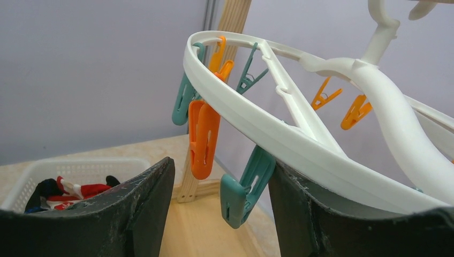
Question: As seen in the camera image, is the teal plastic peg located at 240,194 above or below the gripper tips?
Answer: below

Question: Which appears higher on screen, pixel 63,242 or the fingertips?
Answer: the fingertips

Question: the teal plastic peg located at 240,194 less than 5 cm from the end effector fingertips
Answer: yes

